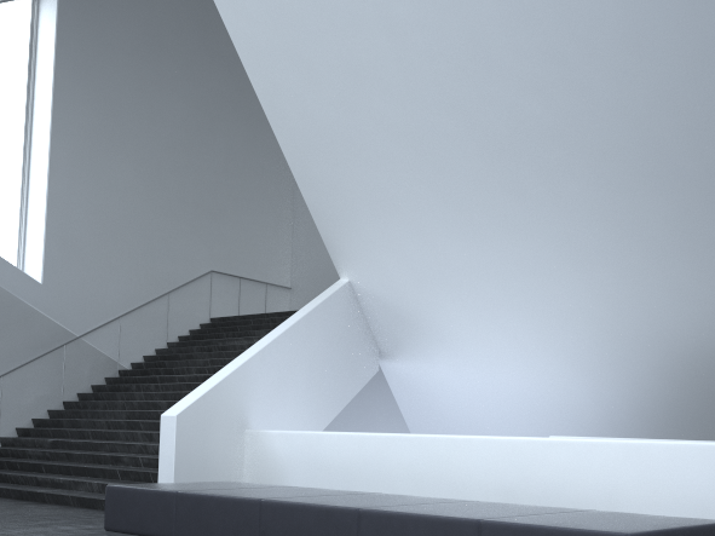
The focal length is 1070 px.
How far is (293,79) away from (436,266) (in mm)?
3615

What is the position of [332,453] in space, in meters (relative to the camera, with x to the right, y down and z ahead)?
(-0.32, 2.37, 13.68)

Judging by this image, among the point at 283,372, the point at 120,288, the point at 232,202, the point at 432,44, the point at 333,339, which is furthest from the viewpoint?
the point at 232,202

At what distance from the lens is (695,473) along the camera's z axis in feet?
33.1

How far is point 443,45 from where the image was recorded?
12.5 m

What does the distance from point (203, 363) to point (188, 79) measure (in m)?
7.35

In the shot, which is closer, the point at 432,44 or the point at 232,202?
the point at 432,44

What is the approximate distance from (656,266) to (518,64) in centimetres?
310

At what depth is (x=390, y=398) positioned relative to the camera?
2497 centimetres

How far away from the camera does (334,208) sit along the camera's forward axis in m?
17.2

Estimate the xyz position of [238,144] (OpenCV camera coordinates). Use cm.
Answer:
(-287, -299, 2628)

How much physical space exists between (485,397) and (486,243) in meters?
4.58

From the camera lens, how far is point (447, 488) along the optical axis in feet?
40.2

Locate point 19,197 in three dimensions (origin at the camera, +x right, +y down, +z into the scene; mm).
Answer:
(-6460, -1337, 20874)

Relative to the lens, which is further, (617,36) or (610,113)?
(610,113)

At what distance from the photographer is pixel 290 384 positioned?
16450mm

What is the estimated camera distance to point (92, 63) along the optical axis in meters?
22.0

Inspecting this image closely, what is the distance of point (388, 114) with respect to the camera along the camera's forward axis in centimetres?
1429

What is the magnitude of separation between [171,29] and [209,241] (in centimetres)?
481

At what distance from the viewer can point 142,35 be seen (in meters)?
23.4

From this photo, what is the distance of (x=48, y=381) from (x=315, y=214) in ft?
21.3

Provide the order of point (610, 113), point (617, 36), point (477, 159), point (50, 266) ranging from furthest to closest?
point (50, 266) > point (477, 159) > point (610, 113) > point (617, 36)
